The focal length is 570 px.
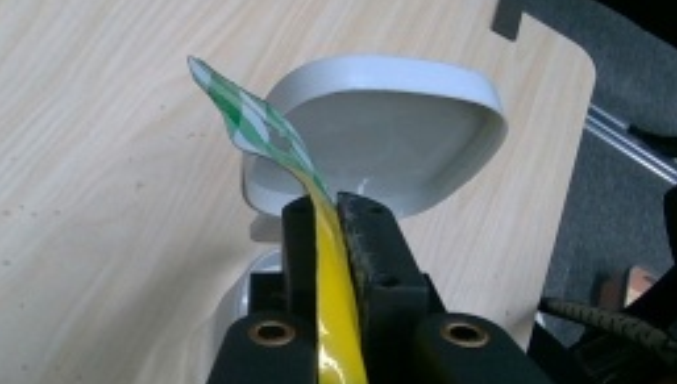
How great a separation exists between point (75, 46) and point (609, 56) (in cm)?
145.6

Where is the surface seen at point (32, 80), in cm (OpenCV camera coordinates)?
(-17.1, -6.3, 30.4)

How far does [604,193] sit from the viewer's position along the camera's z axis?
1.287 metres

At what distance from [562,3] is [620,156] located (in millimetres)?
440

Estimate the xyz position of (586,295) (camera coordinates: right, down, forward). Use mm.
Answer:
(478, 204, 1158)

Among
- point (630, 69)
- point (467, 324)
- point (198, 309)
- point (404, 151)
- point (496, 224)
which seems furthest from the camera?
point (630, 69)

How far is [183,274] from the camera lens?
0.945 feet

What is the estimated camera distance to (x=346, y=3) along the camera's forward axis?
409 mm

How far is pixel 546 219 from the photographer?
0.388 m

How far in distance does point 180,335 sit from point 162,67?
0.161 meters

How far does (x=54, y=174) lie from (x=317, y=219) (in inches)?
9.41

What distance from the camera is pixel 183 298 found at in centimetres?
28.3

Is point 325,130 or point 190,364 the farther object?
point 190,364

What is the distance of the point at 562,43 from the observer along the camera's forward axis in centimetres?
47.0

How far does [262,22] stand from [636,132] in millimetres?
1235

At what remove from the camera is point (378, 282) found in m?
0.082

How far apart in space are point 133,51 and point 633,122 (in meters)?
1.362

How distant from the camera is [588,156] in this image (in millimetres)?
1318

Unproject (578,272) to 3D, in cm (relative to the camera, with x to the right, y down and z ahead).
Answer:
(47.0, 16.0, 117.6)

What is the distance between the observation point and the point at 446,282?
34.1cm

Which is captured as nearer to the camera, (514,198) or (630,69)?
(514,198)

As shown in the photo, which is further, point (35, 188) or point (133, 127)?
point (133, 127)

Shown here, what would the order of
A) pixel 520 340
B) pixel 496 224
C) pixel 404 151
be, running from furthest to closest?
pixel 496 224, pixel 520 340, pixel 404 151
